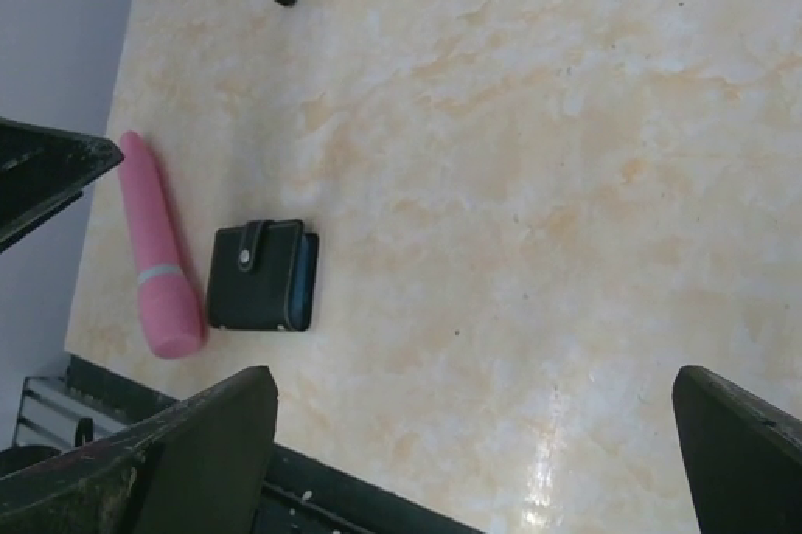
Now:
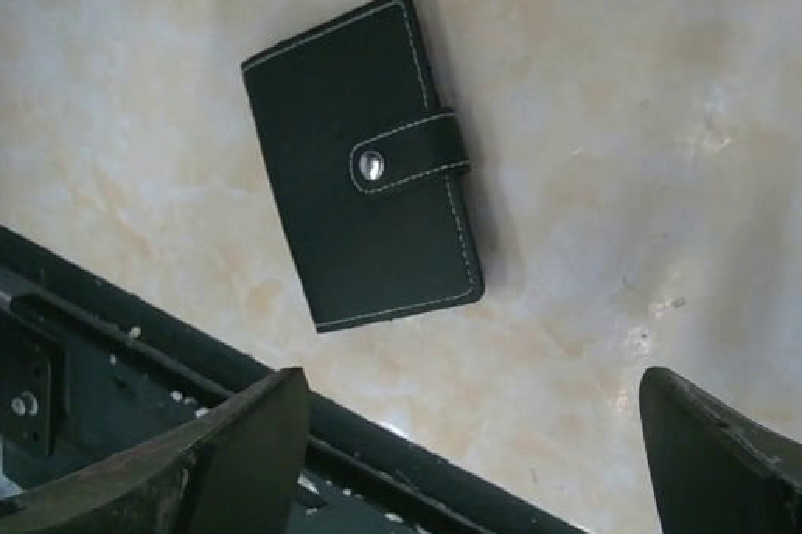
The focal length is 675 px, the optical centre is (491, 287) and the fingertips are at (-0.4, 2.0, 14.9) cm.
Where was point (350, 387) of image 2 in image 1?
[463, 504]
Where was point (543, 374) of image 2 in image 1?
[594, 473]
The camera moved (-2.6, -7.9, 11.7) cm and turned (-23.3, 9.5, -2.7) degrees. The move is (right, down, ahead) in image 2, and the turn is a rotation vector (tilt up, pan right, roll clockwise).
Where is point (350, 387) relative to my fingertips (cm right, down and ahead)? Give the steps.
Same point in image 1: (463, 504)
Lens distortion: small
Without the rotation = (463, 504) rotated by (23.3, -9.5, 2.7) degrees = (348, 219)
Shift in y = 219 - 387 = -168 px
Pixels from centre = 219 - 287 = -68 px
Depth = (focal length * move down - pixels from centre * move ahead) / shift = (675 * (-7.9) - (-68) * 11.7) / (-168) = (-5332.5 - (-795.6)) / (-168) = -4536.9 / (-168) = 27.0 cm
Right of the camera = (x - centre x) * depth / focal length = (350 - 491) * 27.0 / 675 = -5.6 cm
Down from the camera = (y - centre y) * depth / focal length = (387 - 287) * 27.0 / 675 = 4.0 cm
Offset = (right, down, depth) - fingertips = (-5.6, 4.0, 27.0) - (-0.4, 2.0, 14.9) = (-5.2, 2.0, 12.1) cm
Is that point where the fingertips would close? no
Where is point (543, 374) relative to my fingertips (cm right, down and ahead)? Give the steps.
Same point in image 1: (594, 473)
Lens distortion: small
Without the rotation = (594, 473) rotated by (23.3, -9.5, 2.7) degrees = (476, 194)
Shift in y = 194 - 374 = -180 px
Pixels from centre = 194 - 287 = -93 px
Depth = (focal length * move down - pixels from centre * move ahead) / shift = (675 * (-7.9) - (-93) * 11.7) / (-180) = (-5332.5 - (-1088.1)) / (-180) = -4244.4 / (-180) = 23.6 cm
Right of the camera = (x - centre x) * depth / focal length = (543 - 491) * 23.6 / 675 = 1.8 cm
Down from the camera = (y - centre y) * depth / focal length = (374 - 287) * 23.6 / 675 = 3.0 cm
Offset = (right, down, depth) - fingertips = (1.8, 3.0, 23.6) - (-0.4, 2.0, 14.9) = (2.2, 1.0, 8.7) cm
Is that point where the fingertips would close? no
